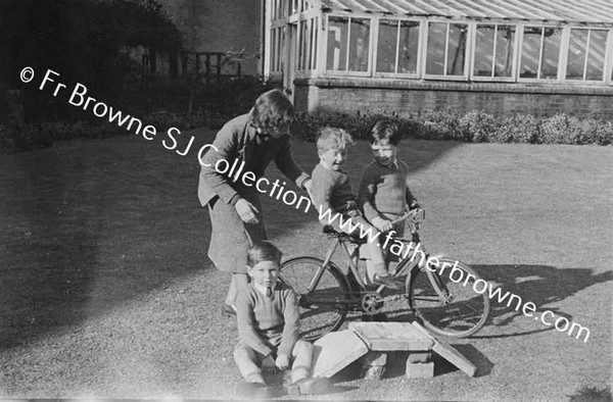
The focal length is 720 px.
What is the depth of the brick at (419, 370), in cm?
421.5
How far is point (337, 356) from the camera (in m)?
4.145
